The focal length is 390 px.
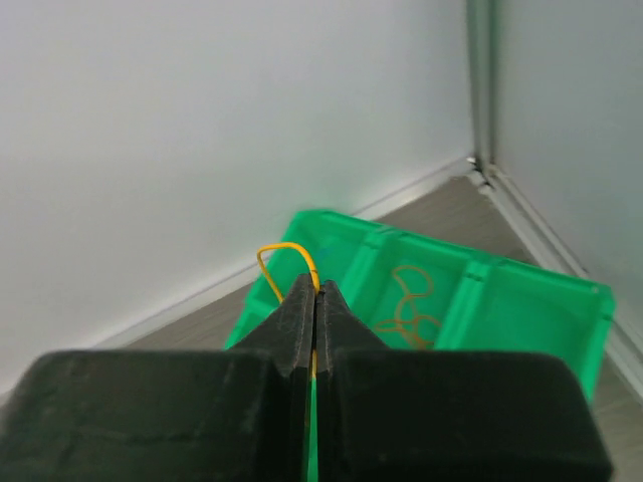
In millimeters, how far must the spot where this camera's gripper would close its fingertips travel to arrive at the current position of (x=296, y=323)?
51

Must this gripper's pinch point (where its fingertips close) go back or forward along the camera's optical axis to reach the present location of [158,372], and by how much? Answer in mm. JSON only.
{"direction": "back", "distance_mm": 116}

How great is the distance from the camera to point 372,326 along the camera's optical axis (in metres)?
0.496

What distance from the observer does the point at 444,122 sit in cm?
52.2

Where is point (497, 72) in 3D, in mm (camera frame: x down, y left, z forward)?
(-192, -200, 446)

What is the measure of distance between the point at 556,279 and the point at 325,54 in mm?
336

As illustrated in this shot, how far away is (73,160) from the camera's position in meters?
0.401

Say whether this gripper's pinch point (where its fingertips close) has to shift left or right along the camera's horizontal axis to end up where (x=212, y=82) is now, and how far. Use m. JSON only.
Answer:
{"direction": "left", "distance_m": 0.106}

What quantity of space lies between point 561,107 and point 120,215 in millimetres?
492

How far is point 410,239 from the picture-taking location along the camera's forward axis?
0.494 meters

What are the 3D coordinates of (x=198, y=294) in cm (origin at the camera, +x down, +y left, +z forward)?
(8.7, 20.1, 63.2)

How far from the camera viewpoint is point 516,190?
1.805ft

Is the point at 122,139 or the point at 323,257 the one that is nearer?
the point at 122,139

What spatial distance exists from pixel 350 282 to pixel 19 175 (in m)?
0.363

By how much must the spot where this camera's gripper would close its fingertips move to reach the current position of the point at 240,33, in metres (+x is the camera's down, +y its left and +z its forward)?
(-0.207, 0.073, 0.207)

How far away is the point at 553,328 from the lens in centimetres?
42.4

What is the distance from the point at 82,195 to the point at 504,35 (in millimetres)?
484

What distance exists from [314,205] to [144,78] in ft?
0.913

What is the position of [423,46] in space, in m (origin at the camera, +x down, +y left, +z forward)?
(-0.211, -0.109, 0.425)

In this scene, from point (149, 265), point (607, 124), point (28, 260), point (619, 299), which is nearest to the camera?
point (607, 124)

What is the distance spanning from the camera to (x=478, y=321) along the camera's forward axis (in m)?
0.444

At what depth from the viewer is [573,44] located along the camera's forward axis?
31.1cm

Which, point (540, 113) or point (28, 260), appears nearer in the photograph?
point (540, 113)

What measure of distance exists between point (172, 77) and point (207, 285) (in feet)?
1.144

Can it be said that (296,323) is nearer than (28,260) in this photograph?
Yes

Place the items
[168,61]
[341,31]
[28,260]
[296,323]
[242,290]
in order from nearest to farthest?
[296,323] < [168,61] < [341,31] < [28,260] < [242,290]

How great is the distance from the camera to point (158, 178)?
451mm
